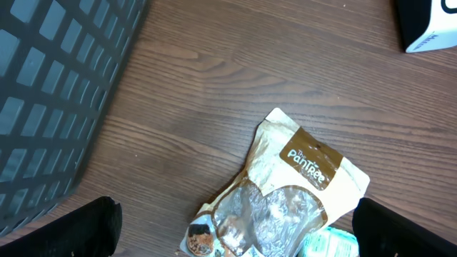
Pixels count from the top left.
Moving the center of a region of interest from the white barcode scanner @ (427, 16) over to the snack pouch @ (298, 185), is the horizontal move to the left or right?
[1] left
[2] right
[1]
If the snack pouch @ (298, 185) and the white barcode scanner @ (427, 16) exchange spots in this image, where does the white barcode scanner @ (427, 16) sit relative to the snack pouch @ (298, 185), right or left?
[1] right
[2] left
[2]
